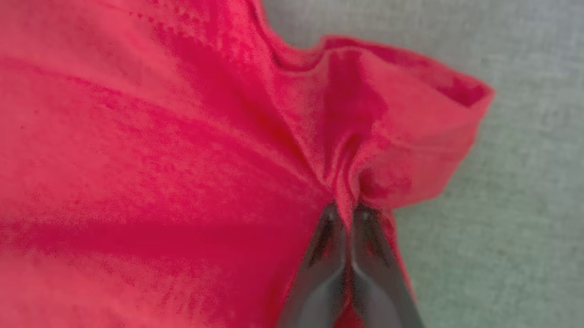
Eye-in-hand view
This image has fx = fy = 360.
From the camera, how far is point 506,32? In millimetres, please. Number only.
80
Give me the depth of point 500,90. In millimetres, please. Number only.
82
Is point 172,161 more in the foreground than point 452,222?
no
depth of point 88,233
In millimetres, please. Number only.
115
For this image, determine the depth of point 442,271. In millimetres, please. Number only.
91
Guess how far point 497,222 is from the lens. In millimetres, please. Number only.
86
